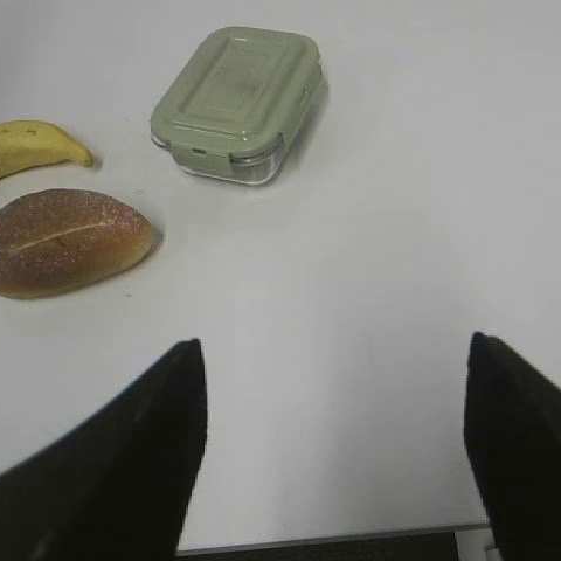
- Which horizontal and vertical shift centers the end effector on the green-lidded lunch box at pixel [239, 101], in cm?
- Needs 6.4 centimetres to the left and 0.4 centimetres up to point at the green-lidded lunch box.
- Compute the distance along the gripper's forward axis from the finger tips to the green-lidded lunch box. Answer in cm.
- Around 33.7 centimetres to go.
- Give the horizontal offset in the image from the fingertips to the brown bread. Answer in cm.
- That's 16.9 centimetres to the left.
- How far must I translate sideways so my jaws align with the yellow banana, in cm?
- Roughly 24.0 centimetres to the left.
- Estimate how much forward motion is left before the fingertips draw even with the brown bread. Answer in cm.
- 24.6 centimetres.
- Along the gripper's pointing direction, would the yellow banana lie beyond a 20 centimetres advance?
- yes
